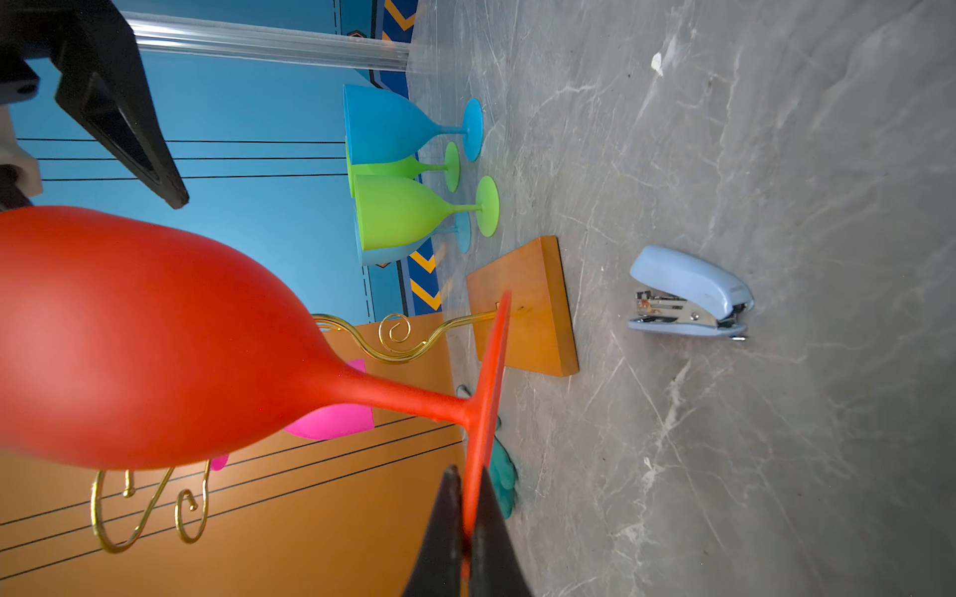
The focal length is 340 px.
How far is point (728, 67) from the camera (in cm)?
16.6
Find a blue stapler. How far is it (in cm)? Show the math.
Location: (695, 301)
Edge pixels: (687, 334), (695, 258)
Apparent size = √((695 − 687)² + (334 − 258)²) = 76 px
Actual size ≈ 3.8 cm
Depth = focal length × actual size / apparent size = 340 × 3.8 / 76 = 17.0 cm
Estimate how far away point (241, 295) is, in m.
0.100
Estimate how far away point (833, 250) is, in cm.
13.9
